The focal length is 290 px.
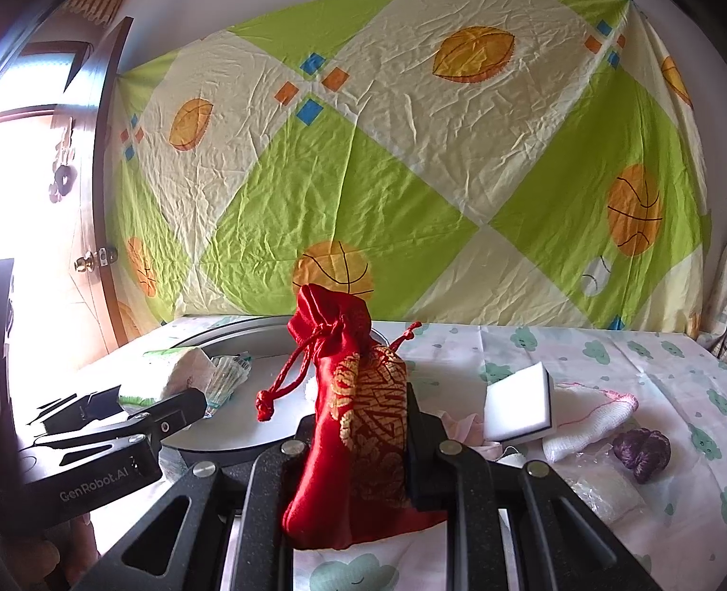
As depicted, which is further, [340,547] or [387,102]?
[387,102]

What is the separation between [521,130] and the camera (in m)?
0.343

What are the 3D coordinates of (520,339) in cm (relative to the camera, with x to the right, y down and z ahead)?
(24.4, 6.5, 40.5)

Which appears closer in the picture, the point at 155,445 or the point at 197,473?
the point at 197,473

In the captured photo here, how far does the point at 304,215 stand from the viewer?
1.529 ft

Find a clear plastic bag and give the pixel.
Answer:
(607, 497)

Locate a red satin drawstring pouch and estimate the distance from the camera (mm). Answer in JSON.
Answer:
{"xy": [359, 416], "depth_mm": 87}

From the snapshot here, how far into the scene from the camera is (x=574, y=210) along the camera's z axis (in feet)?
1.208

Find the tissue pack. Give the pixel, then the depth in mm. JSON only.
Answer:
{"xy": [173, 374], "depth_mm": 139}

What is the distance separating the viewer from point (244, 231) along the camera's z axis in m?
0.508

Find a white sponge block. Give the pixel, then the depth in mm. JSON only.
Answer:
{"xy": [518, 402], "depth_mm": 194}

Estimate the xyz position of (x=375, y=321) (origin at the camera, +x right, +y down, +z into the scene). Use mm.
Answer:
(21, 46, 514)

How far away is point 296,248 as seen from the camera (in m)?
0.490

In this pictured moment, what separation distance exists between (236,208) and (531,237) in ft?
1.697

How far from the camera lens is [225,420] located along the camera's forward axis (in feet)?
0.854

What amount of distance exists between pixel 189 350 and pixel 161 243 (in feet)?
1.946

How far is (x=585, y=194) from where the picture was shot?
0.352 m

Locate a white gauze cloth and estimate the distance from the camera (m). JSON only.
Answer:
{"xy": [588, 416], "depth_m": 0.177}

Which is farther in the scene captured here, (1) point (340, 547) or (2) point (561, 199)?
(2) point (561, 199)

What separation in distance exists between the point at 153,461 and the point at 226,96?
615 mm

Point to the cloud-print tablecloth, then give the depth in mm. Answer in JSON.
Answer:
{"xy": [602, 359], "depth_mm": 305}

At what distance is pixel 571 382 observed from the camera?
27.3cm

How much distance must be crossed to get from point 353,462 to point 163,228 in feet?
2.329
